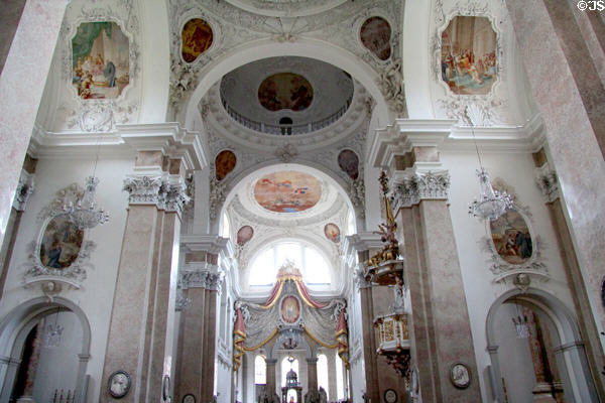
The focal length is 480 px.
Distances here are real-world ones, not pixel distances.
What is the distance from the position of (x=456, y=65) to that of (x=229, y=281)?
13.8m

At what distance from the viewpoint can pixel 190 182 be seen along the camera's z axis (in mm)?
16219

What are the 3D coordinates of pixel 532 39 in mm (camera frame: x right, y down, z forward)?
(2347, -1648, 4891)

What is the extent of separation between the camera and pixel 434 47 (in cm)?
1141

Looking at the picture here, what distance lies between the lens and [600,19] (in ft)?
14.6

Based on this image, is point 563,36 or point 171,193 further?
point 171,193

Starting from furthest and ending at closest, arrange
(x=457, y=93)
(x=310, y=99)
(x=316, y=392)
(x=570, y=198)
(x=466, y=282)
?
(x=316, y=392) → (x=310, y=99) → (x=457, y=93) → (x=466, y=282) → (x=570, y=198)

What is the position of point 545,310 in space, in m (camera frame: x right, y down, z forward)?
(5.11, 2.31, 10.12)

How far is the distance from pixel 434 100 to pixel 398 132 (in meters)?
1.45

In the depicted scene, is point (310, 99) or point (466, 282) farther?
point (310, 99)

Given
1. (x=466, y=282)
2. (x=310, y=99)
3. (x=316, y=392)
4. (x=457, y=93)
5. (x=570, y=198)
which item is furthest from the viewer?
(x=316, y=392)

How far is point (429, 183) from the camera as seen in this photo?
10.3 metres

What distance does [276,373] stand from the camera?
2616 centimetres

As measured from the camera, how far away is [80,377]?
8.96m

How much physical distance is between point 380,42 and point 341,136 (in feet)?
20.5

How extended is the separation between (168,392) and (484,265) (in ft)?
22.8

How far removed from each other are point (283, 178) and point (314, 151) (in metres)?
3.87

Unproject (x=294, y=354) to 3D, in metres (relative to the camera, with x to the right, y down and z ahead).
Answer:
(-0.42, 8.46, 26.58)

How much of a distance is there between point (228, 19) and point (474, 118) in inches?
264

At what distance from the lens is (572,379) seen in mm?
9414

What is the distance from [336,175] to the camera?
18406 millimetres

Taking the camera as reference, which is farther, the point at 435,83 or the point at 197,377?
the point at 197,377

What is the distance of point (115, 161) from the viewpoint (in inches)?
439
